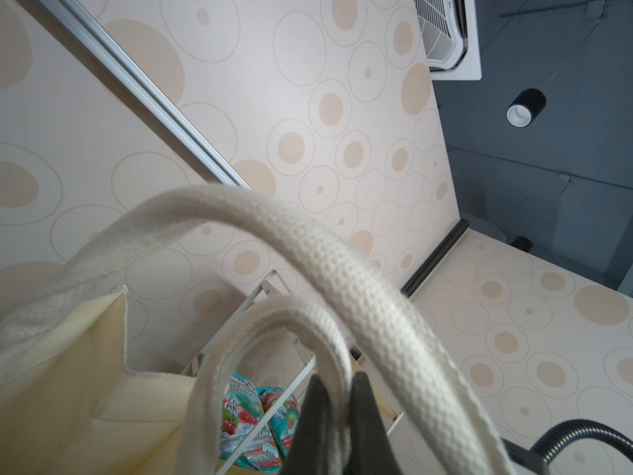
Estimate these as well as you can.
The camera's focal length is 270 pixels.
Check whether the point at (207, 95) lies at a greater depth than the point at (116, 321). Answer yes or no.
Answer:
yes
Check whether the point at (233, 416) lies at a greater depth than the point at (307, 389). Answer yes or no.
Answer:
yes
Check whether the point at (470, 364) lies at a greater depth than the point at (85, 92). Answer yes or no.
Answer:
yes
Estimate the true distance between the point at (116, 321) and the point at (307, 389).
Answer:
around 18.1 cm
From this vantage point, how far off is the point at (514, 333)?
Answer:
around 71.9 cm
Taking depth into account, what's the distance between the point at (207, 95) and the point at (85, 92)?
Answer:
around 15.0 cm
